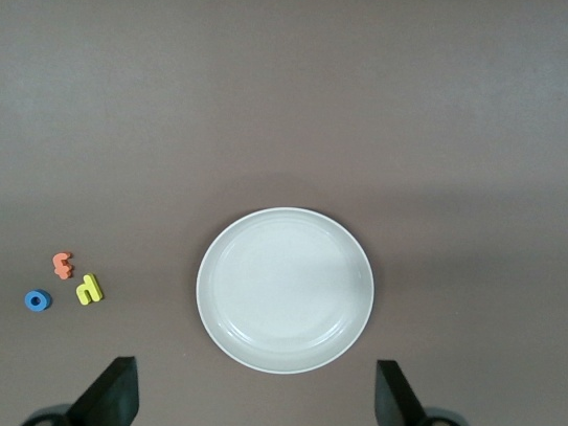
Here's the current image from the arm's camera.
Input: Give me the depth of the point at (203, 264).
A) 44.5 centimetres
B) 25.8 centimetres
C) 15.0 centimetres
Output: A) 44.5 centimetres
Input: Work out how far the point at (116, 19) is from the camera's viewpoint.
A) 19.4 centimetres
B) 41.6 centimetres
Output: B) 41.6 centimetres
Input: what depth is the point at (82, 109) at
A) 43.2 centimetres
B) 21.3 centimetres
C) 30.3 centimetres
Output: A) 43.2 centimetres
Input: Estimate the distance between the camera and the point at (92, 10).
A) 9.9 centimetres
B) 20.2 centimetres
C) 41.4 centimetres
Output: C) 41.4 centimetres
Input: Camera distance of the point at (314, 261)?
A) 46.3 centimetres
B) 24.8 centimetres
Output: A) 46.3 centimetres
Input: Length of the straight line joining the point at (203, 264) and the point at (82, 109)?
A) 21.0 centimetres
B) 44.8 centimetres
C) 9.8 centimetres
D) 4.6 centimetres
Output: A) 21.0 centimetres
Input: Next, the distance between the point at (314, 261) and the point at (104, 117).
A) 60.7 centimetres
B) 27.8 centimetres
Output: B) 27.8 centimetres
